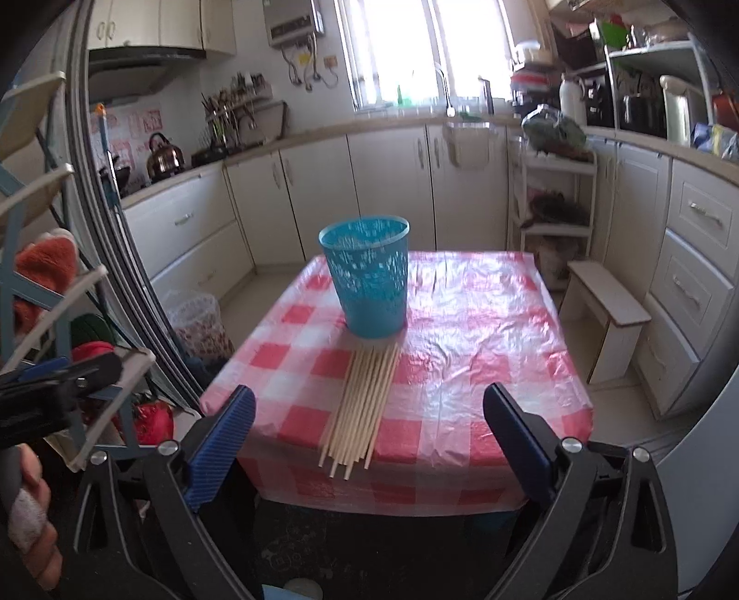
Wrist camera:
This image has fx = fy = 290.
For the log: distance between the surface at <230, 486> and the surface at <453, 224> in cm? ~134.0 cm
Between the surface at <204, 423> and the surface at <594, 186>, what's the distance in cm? ~134.2 cm
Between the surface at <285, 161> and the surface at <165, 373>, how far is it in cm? ~116.4 cm
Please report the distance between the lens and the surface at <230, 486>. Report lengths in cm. ~31.6 cm
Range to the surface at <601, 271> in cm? ~77.5 cm
